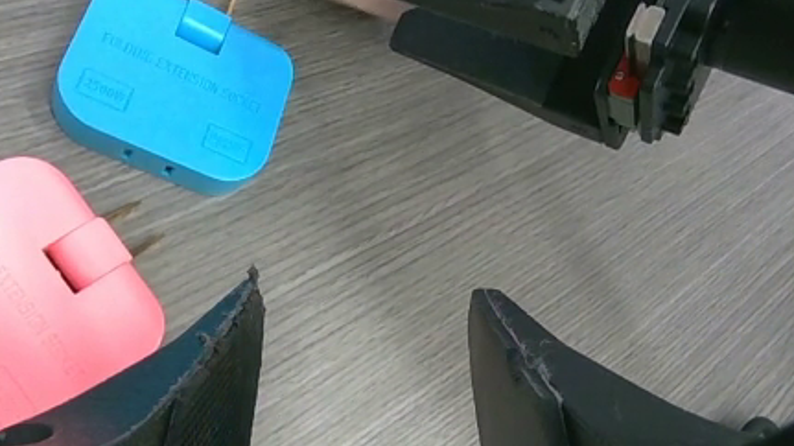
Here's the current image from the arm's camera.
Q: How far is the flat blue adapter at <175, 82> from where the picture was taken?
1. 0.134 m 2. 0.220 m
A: 2.
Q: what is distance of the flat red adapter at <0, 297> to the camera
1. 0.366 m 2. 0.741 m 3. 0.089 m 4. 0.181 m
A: 4.
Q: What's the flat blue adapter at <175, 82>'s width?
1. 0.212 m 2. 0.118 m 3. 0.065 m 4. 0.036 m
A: 3.
